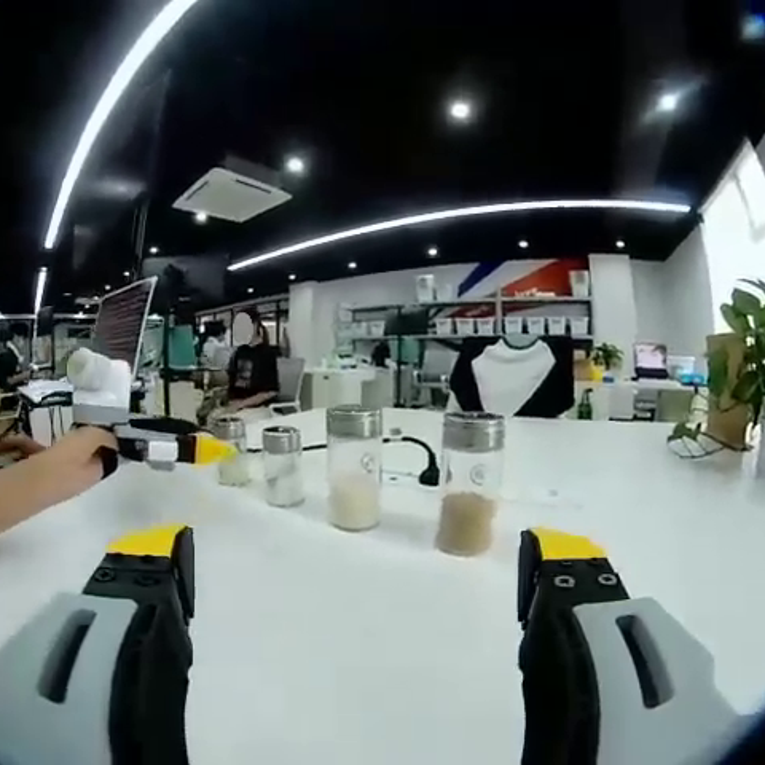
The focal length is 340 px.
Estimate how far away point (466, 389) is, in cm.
114.4
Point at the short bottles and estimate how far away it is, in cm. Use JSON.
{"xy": [281, 466], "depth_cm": 35.9}
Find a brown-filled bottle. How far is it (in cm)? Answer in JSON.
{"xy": [469, 482], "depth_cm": 25.7}
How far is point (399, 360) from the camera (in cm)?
391.7
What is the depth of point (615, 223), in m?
3.25
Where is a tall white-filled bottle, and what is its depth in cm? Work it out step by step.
Position in the image: (354, 466)
Opposite edges: (327, 468), (381, 468)
Size in pixels = 381 - 327 = 54 px
Physical size: about 5.2 cm
Depth = focal length * physical size / size in pixels = 340 * 5.2 / 54 = 32.7 cm
